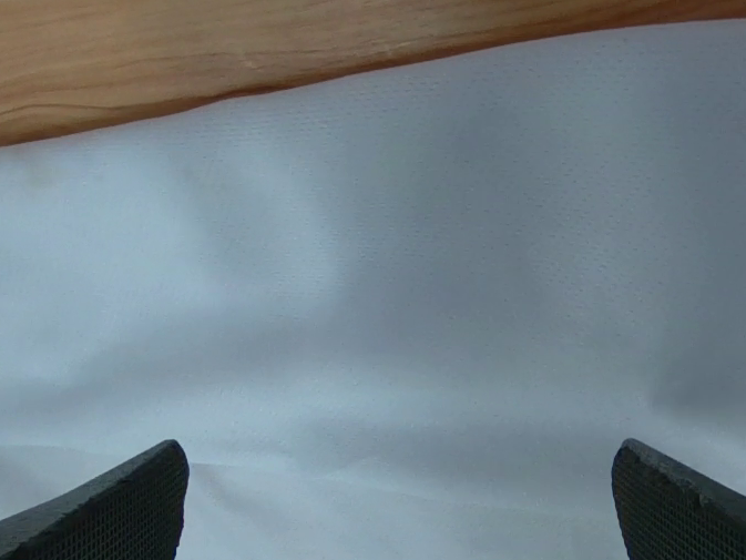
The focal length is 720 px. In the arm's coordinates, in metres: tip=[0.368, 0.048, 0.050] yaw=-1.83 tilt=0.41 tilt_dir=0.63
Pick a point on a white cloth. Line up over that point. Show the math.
White cloth: at (408, 278)
Spot straight below the gripper: (454, 346)
Error right in the image ≈ -0.012 m
Error up in the image ≈ 0.017 m
Image right, in the arm's axes = (cos(yaw), sin(yaw)) = (cos(-1.83), sin(-1.83)) = (-0.256, -0.967)
Image up, in the arm's axes = (-sin(yaw), cos(yaw)) = (0.967, -0.256)
Move = error right × image right + error up × image up = -0.012 × (-0.256, -0.967) + 0.017 × (0.967, -0.256) = (0.020, 0.007) m
Target = tip + move = (0.368, 0.048) + (0.020, 0.007) = (0.388, 0.055) m
Distance to move = √(0.020² + 0.007²) = 0.021 m
Lined up to begin with (within 0.02 m)? 0.021 ≥ 0.02, so no
